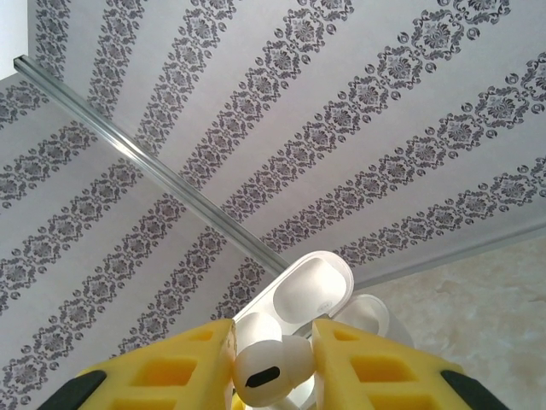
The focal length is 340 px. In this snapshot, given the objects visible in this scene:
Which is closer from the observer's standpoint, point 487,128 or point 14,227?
point 487,128

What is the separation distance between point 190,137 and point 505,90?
580mm

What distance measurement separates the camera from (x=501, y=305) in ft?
1.611

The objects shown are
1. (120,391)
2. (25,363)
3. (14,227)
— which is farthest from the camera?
(14,227)

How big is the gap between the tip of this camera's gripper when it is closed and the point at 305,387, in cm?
2.2

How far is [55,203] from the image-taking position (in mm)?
707

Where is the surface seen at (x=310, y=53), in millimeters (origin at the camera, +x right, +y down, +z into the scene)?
(58, -237, 510)

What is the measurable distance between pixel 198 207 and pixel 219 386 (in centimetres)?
82.0

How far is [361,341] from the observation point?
75 millimetres

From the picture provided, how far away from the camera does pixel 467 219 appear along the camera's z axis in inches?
23.53

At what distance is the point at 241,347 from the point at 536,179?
56.4cm

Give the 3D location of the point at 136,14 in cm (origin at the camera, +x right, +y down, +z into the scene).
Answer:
(-24.3, -34.4, 58.8)

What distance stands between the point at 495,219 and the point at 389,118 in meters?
0.260

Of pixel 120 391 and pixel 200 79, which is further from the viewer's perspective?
pixel 200 79

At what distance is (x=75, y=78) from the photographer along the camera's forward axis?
2.512ft

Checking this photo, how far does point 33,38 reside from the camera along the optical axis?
73.4 cm

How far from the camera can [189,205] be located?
87.1cm

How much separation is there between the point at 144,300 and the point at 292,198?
0.392m

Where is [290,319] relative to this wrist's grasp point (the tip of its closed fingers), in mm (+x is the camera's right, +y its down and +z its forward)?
(5, 3, 23)

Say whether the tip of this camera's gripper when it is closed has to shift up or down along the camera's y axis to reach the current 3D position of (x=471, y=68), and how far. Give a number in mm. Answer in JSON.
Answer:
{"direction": "up", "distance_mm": 219}

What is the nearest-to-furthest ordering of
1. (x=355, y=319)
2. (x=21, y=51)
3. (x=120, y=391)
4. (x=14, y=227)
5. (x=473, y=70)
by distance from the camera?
(x=120, y=391)
(x=355, y=319)
(x=473, y=70)
(x=14, y=227)
(x=21, y=51)

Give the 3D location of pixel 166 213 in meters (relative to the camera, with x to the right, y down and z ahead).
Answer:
(-0.264, 0.013, 0.832)

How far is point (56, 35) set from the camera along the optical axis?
0.701 metres

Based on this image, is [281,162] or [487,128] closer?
[487,128]

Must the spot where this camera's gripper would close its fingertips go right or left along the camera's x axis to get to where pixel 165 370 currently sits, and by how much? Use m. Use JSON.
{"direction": "left", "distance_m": 0.024}

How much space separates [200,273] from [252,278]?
147 mm

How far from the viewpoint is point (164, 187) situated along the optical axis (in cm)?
85.6
